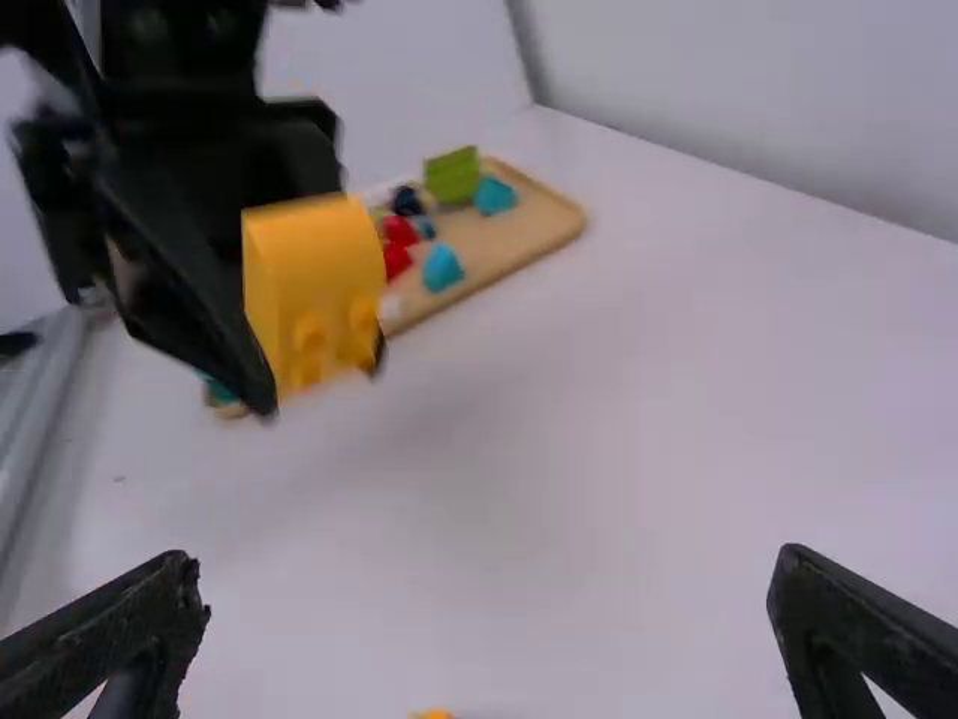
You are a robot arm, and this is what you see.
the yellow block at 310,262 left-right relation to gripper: Left
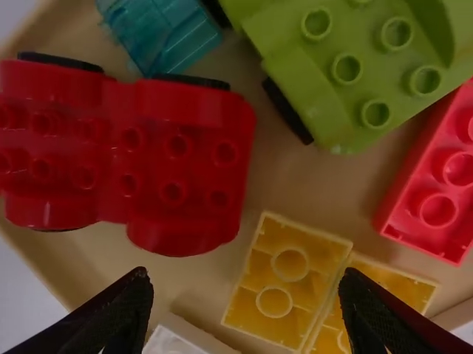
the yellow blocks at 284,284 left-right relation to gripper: Right
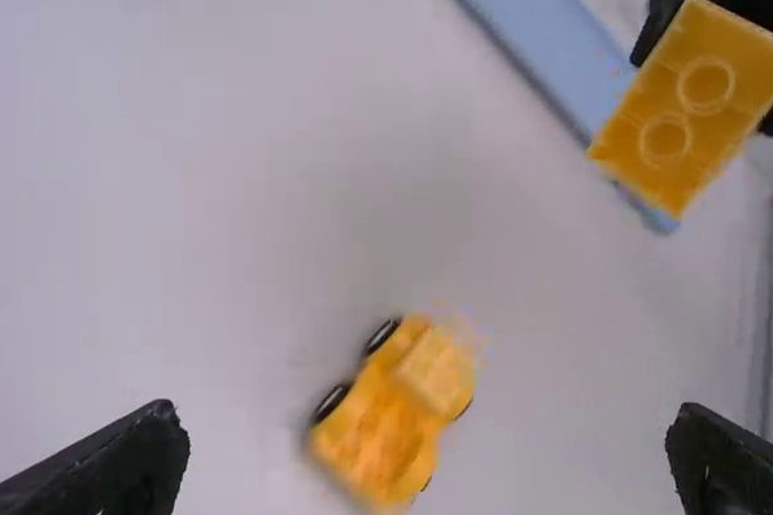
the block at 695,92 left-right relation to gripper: Right
